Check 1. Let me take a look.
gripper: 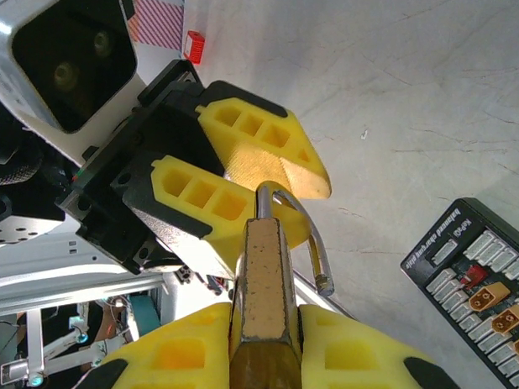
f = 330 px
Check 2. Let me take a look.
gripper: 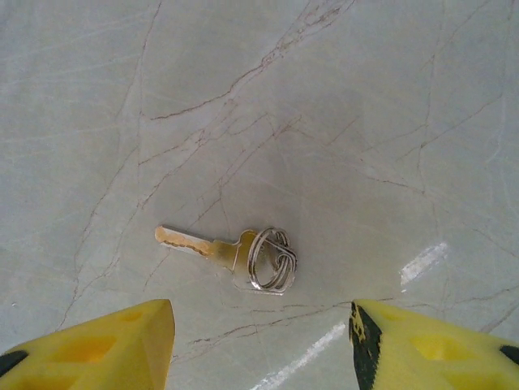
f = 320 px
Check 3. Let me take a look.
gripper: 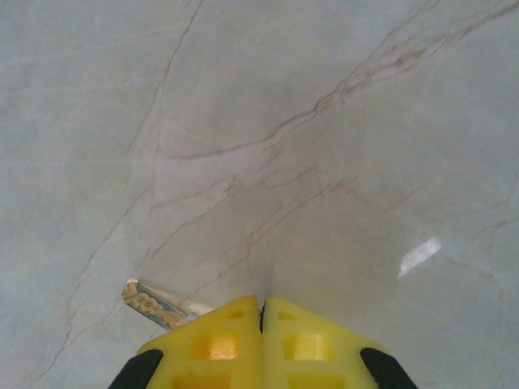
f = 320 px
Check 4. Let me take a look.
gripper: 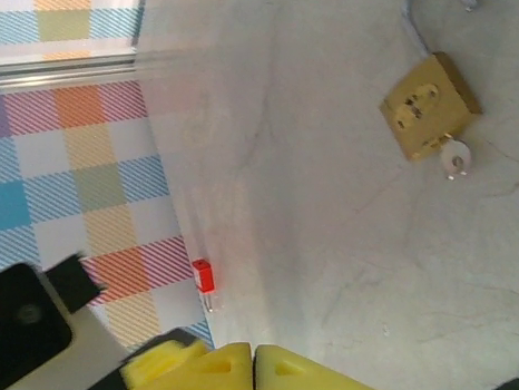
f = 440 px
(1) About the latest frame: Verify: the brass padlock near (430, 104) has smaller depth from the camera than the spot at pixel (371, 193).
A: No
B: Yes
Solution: B: Yes
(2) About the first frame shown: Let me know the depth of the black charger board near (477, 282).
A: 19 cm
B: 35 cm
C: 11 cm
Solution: A: 19 cm
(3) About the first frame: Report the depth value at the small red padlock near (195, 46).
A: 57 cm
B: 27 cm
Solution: A: 57 cm
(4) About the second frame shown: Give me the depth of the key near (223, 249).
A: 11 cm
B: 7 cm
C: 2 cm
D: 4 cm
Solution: A: 11 cm
